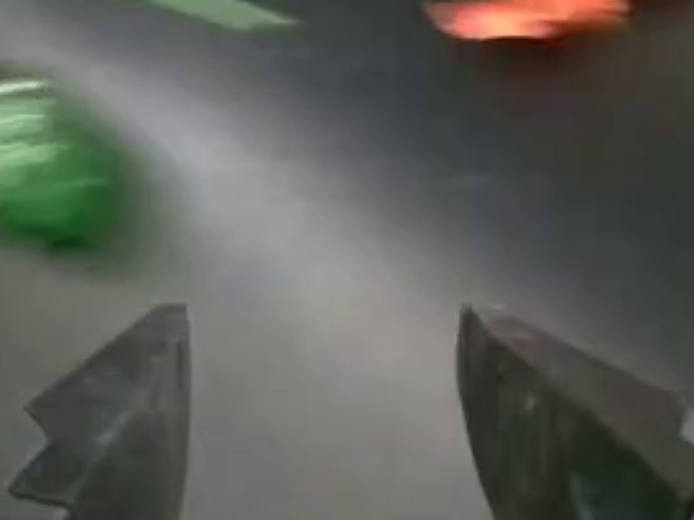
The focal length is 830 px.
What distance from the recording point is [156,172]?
1.020 ft

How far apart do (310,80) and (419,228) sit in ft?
0.237

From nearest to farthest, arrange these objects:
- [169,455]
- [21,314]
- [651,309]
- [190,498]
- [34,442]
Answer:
1. [34,442]
2. [169,455]
3. [651,309]
4. [190,498]
5. [21,314]

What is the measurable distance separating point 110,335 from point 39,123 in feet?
0.275

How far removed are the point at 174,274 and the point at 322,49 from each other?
9.8 centimetres

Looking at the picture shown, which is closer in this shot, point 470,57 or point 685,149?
point 685,149

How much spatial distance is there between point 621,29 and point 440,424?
0.437ft

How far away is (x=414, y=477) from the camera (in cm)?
24.6

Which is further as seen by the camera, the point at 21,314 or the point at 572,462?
the point at 21,314

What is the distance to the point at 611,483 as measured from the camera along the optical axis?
2.90 inches

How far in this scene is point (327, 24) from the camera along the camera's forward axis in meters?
0.300

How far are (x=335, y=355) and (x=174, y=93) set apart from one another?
0.417ft

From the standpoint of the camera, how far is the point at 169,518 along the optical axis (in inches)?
3.59

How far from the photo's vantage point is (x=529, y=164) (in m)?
0.259

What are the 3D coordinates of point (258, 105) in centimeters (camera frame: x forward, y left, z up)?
(30.1, 3.3, 5.7)

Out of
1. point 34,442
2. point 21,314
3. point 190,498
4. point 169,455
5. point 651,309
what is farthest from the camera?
point 21,314

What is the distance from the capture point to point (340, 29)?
0.298 metres

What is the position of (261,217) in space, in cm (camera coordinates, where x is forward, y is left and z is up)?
(28.8, 3.0, 1.5)

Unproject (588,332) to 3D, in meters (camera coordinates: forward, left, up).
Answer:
(0.240, -0.066, -0.020)

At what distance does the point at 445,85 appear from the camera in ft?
0.907

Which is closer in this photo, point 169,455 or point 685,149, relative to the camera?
point 169,455

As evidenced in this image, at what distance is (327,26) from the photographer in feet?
0.984

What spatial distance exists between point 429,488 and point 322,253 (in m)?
0.081
